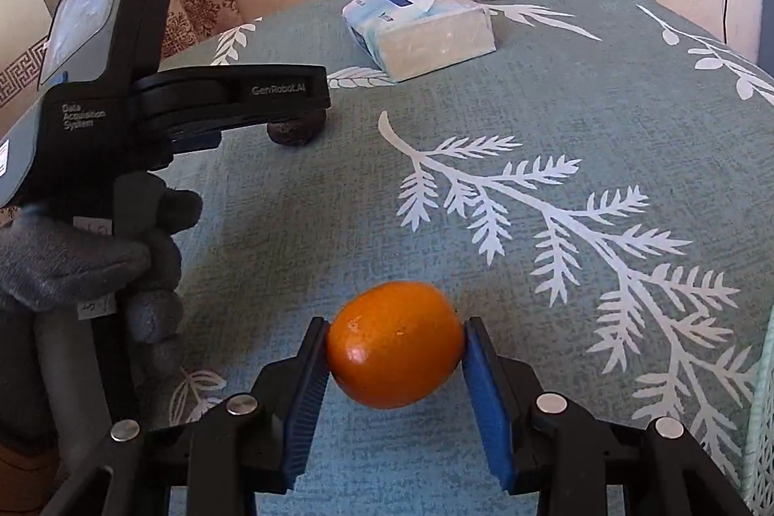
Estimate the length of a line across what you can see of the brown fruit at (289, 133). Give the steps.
True size ≈ 3.8 cm
Edges: (270, 138), (324, 125)
Size in pixels = √((324 − 270)² + (138 − 125)²) = 56 px
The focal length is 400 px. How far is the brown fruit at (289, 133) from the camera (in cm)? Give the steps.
Depth = focal length × true size ÷ size in pixels = 400 × 3.8 ÷ 56 = 27.1 cm
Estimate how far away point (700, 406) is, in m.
0.10
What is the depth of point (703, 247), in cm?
13.9
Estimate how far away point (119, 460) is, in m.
0.06
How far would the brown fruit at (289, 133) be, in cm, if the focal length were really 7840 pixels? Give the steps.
Depth = focal length × true size ÷ size in pixels = 7840 × 3.8 ÷ 56 = 532.0 cm
